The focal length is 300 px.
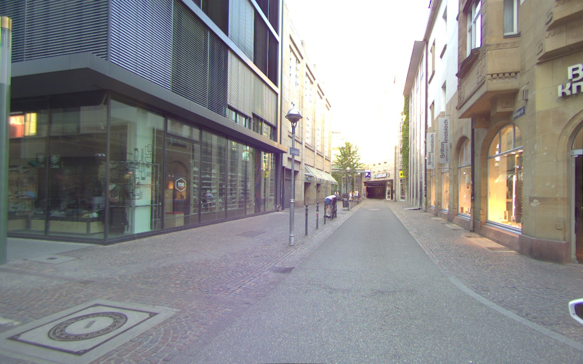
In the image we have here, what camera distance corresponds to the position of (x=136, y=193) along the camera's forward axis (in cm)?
914

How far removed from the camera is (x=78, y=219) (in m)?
8.47

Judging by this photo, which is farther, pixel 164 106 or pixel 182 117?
pixel 182 117

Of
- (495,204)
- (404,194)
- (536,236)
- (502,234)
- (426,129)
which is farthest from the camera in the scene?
(404,194)

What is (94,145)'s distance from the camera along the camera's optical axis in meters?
7.61

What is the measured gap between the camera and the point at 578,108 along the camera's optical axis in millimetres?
5961

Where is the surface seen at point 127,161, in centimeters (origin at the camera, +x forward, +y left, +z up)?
(901, 500, 67)

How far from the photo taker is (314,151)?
1281 inches

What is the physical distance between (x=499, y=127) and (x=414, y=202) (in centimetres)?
1949

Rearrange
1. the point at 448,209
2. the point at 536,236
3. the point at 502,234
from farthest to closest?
the point at 448,209 > the point at 502,234 > the point at 536,236

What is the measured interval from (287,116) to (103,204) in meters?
6.05

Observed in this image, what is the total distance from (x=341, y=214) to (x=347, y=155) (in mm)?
26704

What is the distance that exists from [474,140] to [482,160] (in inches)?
30.9

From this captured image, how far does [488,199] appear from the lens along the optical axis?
10208 millimetres

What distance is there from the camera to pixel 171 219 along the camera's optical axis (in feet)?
34.6

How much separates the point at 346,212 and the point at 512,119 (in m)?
13.5

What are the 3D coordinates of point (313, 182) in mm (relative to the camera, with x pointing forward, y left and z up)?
(31858, -2107, 155)

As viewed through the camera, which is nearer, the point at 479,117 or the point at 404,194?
the point at 479,117

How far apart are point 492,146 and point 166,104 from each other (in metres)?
10.8

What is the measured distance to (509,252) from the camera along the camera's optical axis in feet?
23.1

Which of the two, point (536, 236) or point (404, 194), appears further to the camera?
point (404, 194)

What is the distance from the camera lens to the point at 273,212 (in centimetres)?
1740

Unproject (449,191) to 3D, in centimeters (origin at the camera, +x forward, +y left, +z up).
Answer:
(1432, -746, -36)
